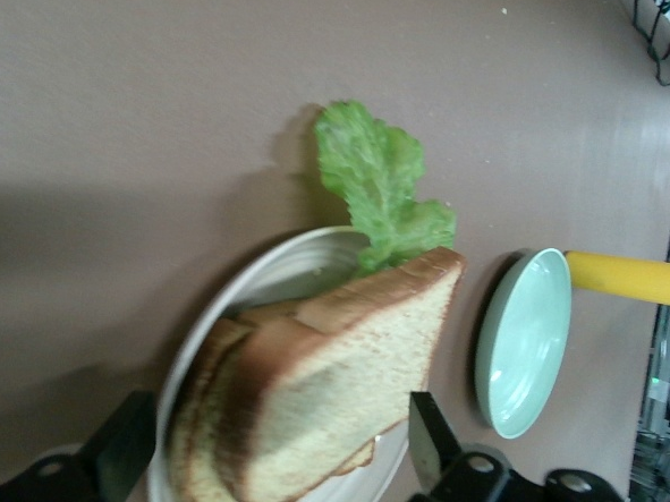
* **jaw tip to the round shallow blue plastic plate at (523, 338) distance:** 16 inches
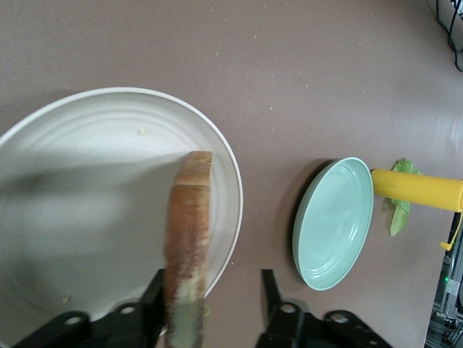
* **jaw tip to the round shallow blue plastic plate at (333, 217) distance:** 13 inches
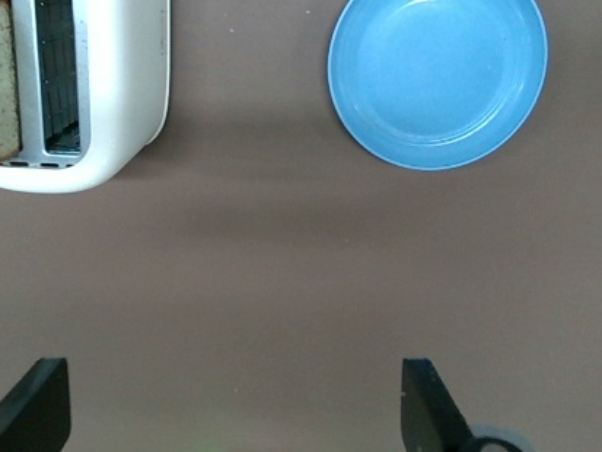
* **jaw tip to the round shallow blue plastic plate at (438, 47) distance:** 17 inches
